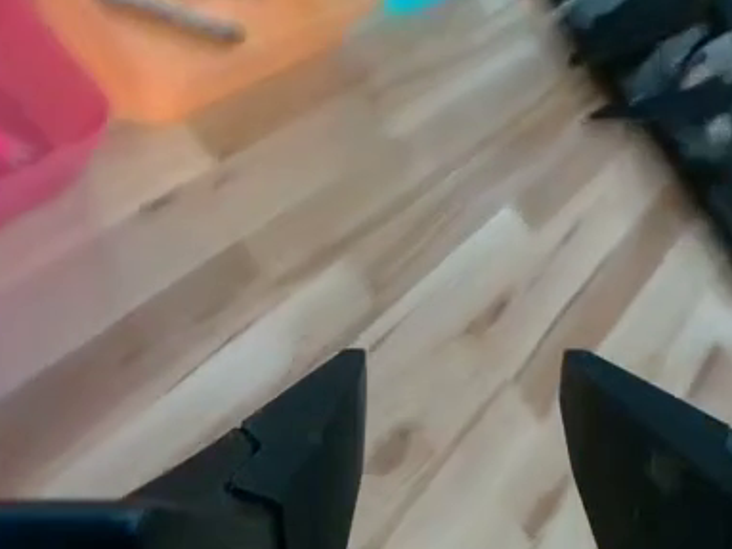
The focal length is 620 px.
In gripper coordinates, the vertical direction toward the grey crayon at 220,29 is up.
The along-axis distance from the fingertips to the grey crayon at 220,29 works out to 312 mm.
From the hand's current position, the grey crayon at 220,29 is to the left.
